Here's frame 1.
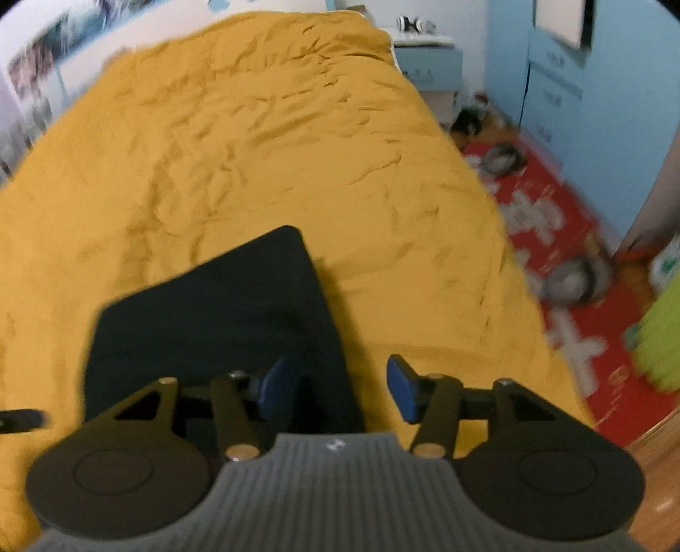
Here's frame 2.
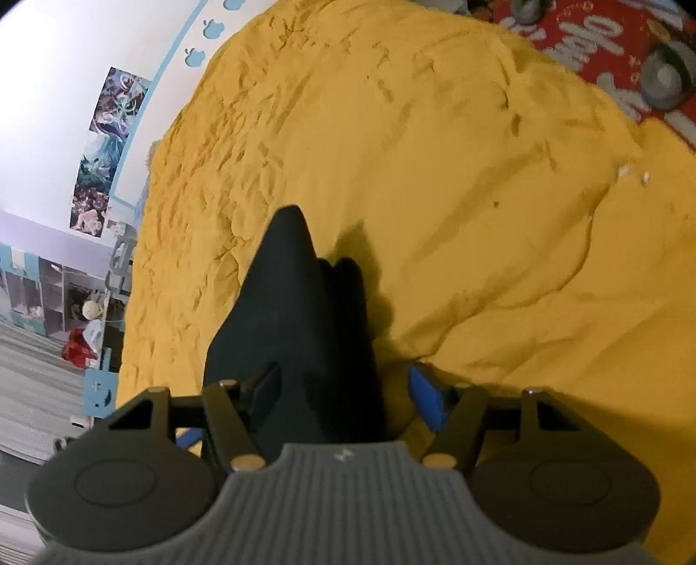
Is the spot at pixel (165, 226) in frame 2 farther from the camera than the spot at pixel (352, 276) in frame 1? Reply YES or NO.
YES
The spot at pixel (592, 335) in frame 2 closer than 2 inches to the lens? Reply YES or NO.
NO
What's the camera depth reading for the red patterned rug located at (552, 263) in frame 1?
33.9 inches
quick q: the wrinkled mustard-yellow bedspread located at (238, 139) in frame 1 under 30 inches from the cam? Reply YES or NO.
YES
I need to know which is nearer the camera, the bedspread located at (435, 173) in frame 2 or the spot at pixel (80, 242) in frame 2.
the bedspread located at (435, 173) in frame 2
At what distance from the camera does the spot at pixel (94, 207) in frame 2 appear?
69.5 inches
